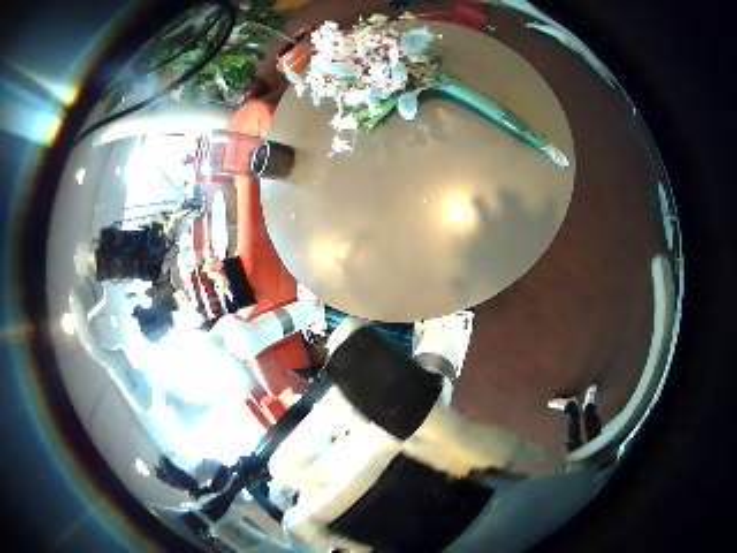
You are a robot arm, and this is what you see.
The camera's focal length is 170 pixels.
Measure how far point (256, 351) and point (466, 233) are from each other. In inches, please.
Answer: Around 23.0 in.
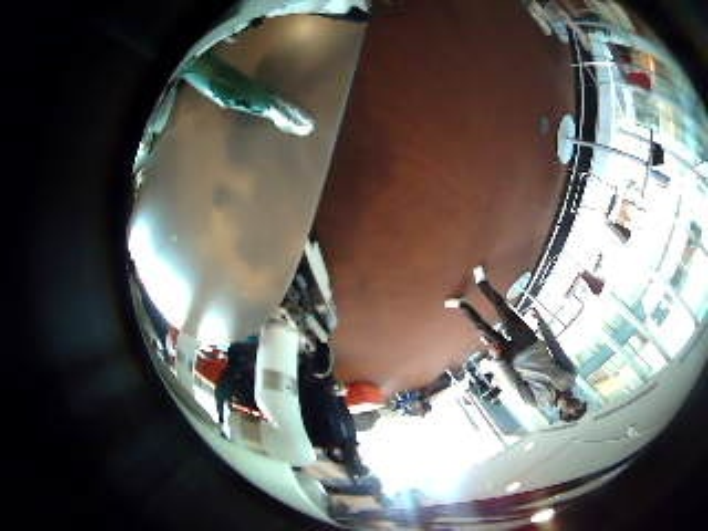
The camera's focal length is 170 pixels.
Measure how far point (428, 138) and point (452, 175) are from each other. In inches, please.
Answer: Around 11.4 in.
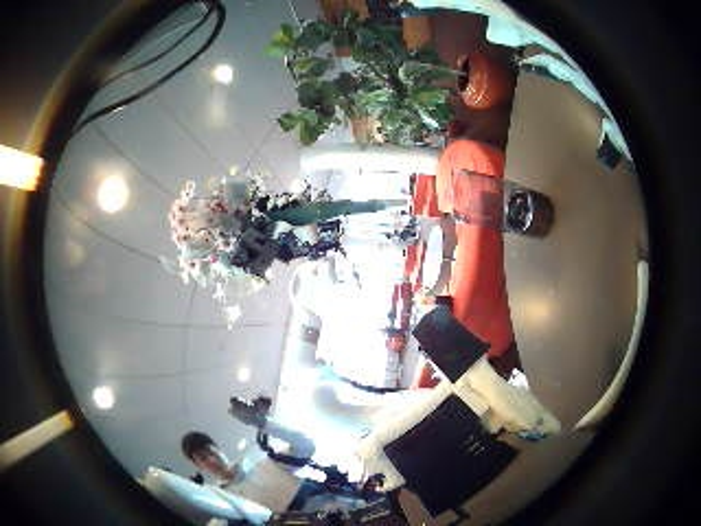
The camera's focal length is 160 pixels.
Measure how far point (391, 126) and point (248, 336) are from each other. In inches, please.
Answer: Around 111.7 in.
